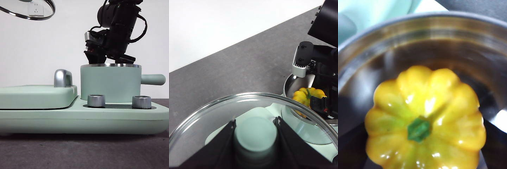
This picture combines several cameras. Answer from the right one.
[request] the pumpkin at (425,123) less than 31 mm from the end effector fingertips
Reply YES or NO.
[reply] NO
